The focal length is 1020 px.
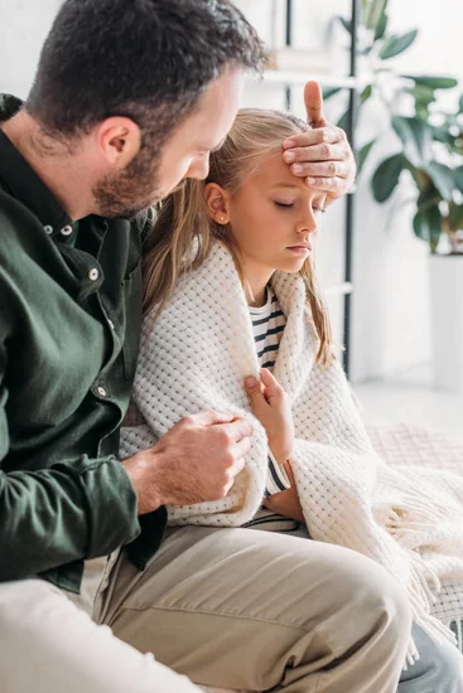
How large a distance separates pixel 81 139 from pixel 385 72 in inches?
130

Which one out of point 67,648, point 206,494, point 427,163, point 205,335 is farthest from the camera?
point 427,163

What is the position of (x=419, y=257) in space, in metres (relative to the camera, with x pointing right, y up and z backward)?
(0.89, 0.42, -4.82)

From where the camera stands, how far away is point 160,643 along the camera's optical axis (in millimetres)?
1354

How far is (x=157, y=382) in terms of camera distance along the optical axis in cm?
153

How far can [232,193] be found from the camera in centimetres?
168

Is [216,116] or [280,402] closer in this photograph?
[216,116]

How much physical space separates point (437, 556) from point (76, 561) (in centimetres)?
65

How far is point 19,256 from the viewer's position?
122 centimetres

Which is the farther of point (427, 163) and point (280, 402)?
point (427, 163)

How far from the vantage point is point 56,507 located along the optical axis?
1.19m

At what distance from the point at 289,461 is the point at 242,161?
1.60 ft

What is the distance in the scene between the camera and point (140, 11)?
119cm

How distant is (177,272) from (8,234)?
0.45 m

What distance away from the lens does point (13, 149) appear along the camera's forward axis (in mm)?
1261

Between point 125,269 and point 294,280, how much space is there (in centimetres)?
39

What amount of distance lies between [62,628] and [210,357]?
543mm

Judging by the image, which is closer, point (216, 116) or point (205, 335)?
point (216, 116)

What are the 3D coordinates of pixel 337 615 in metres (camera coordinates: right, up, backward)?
(0.14, -0.34, -1.31)

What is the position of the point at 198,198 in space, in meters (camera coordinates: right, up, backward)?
(-0.05, 0.24, -1.65)

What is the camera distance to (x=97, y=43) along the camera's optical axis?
3.90ft

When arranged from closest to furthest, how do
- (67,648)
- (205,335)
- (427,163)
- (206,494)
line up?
(67,648), (206,494), (205,335), (427,163)

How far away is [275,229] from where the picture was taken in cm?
164
